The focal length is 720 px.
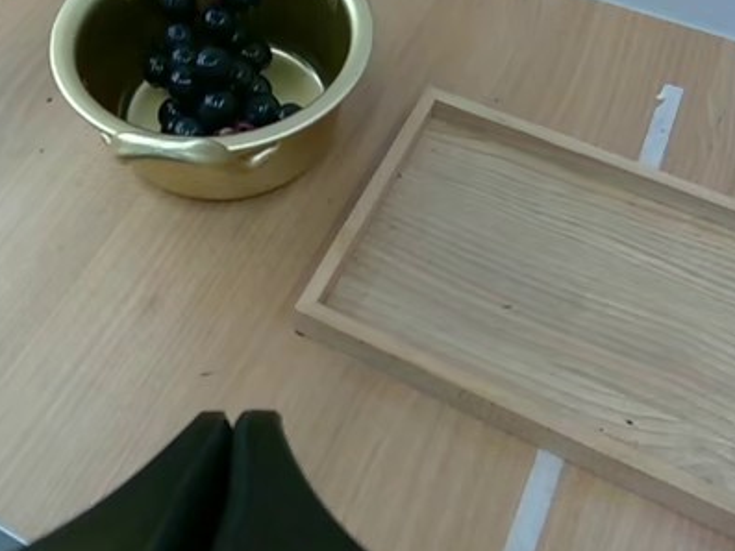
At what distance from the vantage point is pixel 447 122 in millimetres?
415

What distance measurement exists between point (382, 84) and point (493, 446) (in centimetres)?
22.8

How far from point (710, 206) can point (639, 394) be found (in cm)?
11.2

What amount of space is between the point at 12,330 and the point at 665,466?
0.31m

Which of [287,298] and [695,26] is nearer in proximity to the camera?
[287,298]

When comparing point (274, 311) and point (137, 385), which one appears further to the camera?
point (274, 311)

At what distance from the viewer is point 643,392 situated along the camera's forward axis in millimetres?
343

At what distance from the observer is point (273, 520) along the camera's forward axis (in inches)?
3.14

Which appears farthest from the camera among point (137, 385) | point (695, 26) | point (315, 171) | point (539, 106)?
point (695, 26)

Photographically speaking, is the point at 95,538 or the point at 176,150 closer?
the point at 95,538

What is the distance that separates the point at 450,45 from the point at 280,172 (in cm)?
15.9

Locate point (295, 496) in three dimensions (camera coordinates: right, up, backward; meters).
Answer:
(-0.009, -0.027, -0.088)

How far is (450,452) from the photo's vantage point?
13.08 inches

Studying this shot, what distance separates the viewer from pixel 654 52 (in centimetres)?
46.4

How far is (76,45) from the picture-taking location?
1.185 feet

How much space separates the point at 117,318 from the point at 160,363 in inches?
1.34

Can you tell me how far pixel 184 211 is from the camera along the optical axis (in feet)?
1.28

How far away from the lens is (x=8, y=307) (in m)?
0.36

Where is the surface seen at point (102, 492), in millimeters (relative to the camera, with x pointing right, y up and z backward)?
(-118, -97, -315)

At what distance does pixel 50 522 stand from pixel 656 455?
267 millimetres

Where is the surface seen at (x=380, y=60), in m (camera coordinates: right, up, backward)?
(0.008, 0.137, -0.452)

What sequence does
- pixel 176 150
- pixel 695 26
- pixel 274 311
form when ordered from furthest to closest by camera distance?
pixel 695 26 → pixel 274 311 → pixel 176 150

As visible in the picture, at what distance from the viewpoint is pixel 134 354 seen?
348 mm
